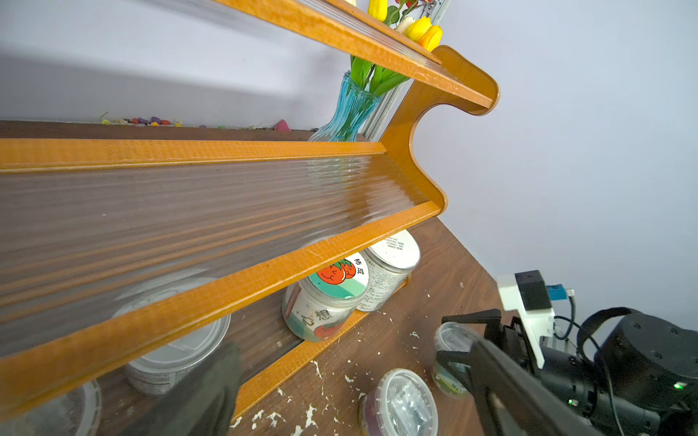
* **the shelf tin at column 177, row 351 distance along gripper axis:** 0.058 metres
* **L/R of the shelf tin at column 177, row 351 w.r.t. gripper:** Left
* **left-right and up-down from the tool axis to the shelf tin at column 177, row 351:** 0.131 metres to the left, then 0.081 metres down
